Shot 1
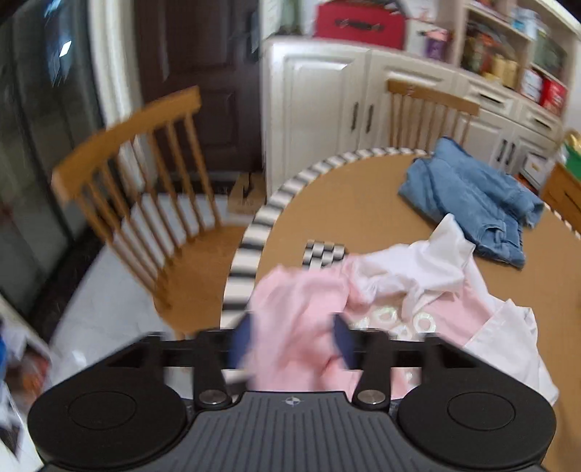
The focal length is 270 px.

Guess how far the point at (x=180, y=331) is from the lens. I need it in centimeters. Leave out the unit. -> 59.5
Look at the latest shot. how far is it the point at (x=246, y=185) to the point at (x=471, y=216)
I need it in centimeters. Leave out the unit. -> 146.5
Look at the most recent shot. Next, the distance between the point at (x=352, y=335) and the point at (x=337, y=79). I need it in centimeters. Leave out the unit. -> 118.2
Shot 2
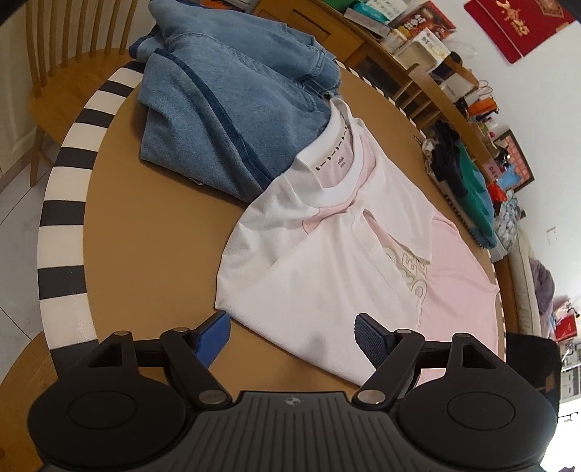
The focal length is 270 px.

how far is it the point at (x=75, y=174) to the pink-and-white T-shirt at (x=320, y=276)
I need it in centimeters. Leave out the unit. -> 20.5
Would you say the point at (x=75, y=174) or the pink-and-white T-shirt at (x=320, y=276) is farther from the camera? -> pink-and-white T-shirt at (x=320, y=276)
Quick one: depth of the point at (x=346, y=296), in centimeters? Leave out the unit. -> 22.8
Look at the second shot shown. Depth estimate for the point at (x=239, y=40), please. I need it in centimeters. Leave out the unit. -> 22.8
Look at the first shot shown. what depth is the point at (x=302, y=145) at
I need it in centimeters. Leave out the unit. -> 121.7
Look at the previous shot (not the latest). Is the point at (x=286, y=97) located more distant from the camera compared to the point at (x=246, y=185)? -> no
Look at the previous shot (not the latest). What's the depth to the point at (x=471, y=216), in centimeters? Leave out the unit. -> 40.1
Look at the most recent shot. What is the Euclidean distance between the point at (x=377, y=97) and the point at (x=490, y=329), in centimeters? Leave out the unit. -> 58.3
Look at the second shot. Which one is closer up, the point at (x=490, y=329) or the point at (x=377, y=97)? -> point at (x=490, y=329)
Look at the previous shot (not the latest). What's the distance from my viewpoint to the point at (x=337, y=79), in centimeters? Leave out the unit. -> 98.2
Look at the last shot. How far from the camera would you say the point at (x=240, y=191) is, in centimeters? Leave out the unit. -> 19.6
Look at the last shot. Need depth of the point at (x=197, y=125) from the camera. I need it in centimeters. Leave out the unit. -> 16.9
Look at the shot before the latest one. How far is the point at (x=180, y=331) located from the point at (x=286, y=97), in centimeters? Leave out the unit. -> 101.5
